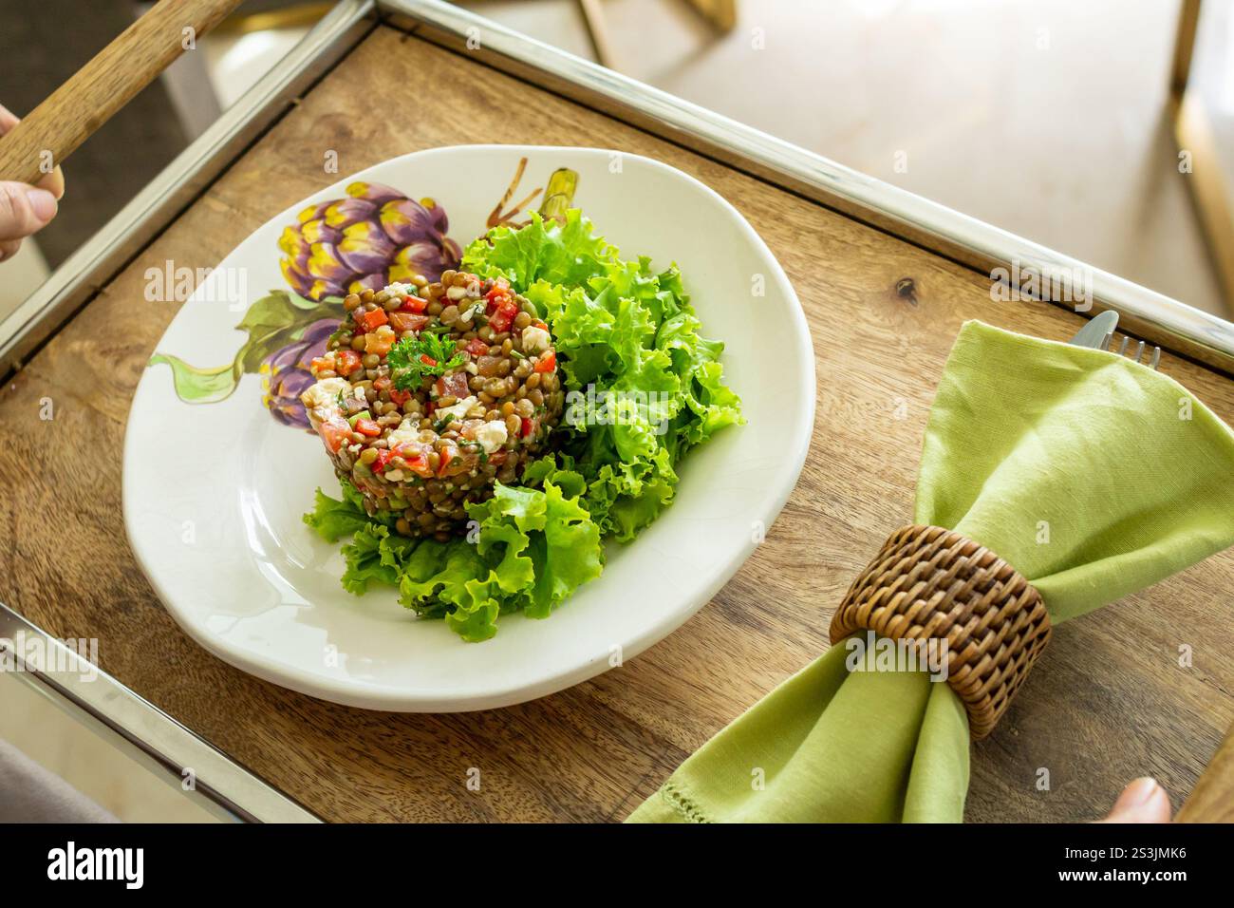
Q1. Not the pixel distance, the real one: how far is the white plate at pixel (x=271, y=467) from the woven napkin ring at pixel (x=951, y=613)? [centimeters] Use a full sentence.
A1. From the white plate at pixel (x=271, y=467) to the woven napkin ring at pixel (x=951, y=613) it is 29.9 centimetres.

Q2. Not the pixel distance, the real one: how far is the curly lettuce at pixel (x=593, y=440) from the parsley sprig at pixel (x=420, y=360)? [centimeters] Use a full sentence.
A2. From the curly lettuce at pixel (x=593, y=440) to the parsley sprig at pixel (x=420, y=360) it is 7.4 centimetres.

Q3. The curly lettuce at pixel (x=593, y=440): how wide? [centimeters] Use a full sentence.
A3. Edge to edge, the curly lettuce at pixel (x=593, y=440) spans 12.1 centimetres.

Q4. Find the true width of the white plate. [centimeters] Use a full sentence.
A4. The real-world width of the white plate is close to 27.4 centimetres.

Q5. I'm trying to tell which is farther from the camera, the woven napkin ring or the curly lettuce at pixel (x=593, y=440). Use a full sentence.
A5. Between the woven napkin ring and the curly lettuce at pixel (x=593, y=440), the more distant from the lens is the curly lettuce.

